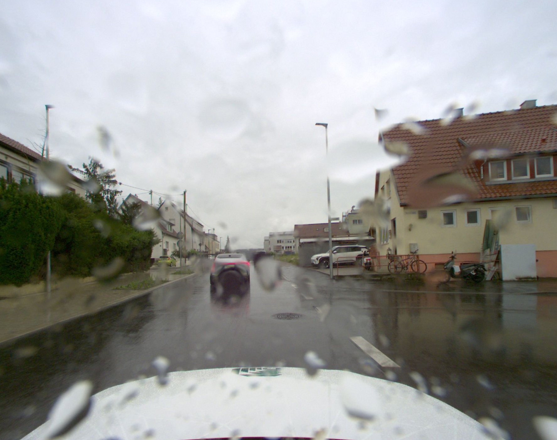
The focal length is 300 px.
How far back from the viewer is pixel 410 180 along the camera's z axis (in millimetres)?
17469

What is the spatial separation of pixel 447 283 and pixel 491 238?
3.14 metres

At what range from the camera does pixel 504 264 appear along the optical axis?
47.6 ft

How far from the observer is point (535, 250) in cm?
1548

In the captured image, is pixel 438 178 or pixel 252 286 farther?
pixel 438 178

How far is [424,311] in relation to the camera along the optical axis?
15713 millimetres

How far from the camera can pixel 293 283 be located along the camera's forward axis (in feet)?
46.2

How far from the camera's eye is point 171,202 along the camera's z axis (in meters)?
59.5

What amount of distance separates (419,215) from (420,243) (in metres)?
1.37

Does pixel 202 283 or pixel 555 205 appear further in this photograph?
pixel 555 205

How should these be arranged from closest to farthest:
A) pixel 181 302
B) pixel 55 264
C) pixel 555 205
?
pixel 181 302, pixel 55 264, pixel 555 205

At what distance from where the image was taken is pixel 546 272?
15.4 m

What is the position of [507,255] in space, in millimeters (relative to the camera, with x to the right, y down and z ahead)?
(10105, 1665, 14529)

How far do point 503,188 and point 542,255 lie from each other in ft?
11.7

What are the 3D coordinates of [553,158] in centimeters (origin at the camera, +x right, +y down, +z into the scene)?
(1320, -280, 1650)

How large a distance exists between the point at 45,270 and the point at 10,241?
240 centimetres

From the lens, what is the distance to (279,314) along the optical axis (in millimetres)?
7195

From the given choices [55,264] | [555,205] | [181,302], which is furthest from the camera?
[555,205]

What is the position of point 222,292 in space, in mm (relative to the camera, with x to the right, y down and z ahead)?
(-2646, 3330, 13668)

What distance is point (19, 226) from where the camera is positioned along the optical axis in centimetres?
1042

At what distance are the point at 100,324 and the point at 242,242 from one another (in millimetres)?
9281

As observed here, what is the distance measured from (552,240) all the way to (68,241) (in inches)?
885

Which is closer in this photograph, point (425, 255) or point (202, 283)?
point (202, 283)
